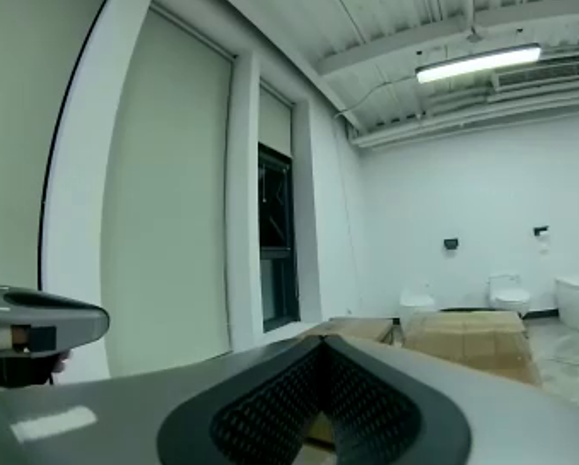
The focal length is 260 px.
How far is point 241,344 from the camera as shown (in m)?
1.480

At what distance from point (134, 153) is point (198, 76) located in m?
0.707

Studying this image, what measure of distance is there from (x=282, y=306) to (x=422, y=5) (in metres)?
2.723

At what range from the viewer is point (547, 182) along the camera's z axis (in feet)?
6.528

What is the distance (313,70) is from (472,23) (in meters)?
1.355

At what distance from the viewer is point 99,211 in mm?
893

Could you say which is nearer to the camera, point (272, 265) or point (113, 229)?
point (113, 229)

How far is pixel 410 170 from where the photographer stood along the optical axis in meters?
2.931

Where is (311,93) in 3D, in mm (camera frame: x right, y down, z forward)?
(195, -1390, 2363)

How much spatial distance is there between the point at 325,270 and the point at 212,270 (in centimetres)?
104.1

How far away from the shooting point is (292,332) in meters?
1.920

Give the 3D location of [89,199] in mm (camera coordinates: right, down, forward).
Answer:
(-751, -112, 859)

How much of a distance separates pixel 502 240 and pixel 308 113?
2.523 meters

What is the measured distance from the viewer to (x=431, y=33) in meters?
1.498

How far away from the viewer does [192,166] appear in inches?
56.18

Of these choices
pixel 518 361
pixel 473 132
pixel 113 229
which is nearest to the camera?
pixel 518 361

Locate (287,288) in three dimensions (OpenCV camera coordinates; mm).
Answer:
(-20, 485, 2250)

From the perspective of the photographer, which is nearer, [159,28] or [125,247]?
[125,247]

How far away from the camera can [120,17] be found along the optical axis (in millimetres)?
888

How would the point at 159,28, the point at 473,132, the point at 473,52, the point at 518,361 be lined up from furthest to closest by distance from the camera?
the point at 473,132, the point at 473,52, the point at 159,28, the point at 518,361

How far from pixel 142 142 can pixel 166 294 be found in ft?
2.486

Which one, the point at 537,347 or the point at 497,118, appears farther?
the point at 497,118

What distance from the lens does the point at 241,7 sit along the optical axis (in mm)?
1358
